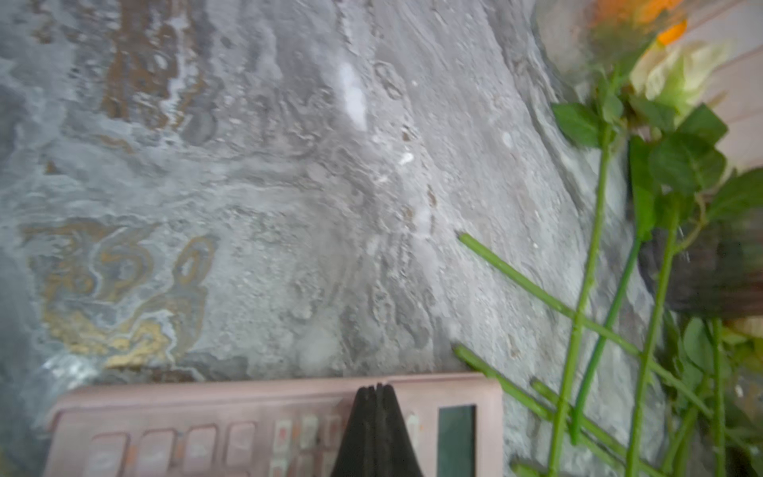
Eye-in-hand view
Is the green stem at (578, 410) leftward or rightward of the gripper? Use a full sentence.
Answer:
The side of the gripper that the green stem at (578, 410) is on is the right.
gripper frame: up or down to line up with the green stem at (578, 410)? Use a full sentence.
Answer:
To aim directly at the green stem at (578, 410), the end effector must shift, in its own frame, down.
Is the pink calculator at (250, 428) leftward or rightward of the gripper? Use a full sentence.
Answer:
The side of the gripper that the pink calculator at (250, 428) is on is the left.
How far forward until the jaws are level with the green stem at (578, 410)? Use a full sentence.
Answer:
In the pointing direction, the distance still to close between the jaws and the green stem at (578, 410) is 4.5cm.
